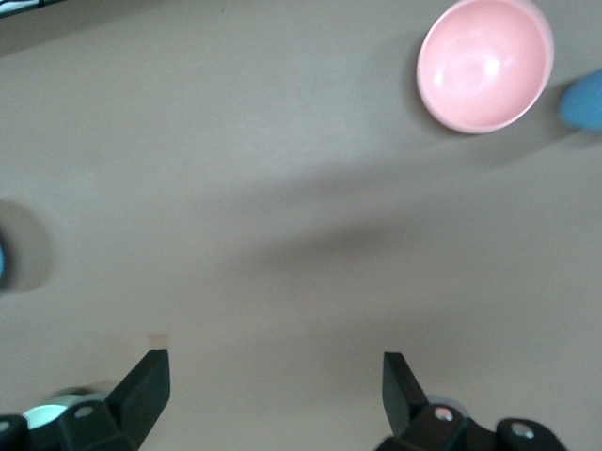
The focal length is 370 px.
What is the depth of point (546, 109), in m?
0.429
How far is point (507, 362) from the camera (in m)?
0.496
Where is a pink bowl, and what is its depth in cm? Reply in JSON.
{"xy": [485, 58], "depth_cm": 40.9}
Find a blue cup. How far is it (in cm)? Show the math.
Location: (581, 99)
Endpoints: (580, 79), (580, 128)
Span in the image = 128 − 79 = 49 px
Physical span ≈ 5.6 cm
Distance from the camera = focal length × physical span ÷ span in the image = 370 × 5.6 ÷ 49 = 42.3 cm
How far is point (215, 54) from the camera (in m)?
0.439
